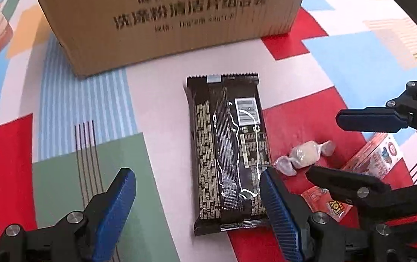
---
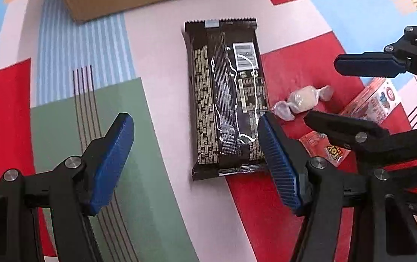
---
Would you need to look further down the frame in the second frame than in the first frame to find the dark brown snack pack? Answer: no
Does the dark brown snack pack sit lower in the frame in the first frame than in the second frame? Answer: yes
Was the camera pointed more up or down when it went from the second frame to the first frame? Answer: up
